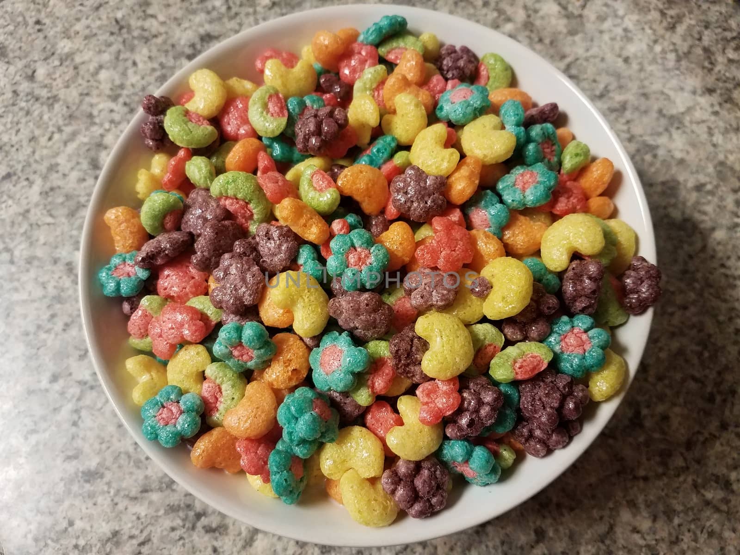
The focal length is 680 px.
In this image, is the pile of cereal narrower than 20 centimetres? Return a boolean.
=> True
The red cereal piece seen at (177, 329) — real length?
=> 1.7 centimetres
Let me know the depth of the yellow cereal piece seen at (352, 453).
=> 18.5 centimetres
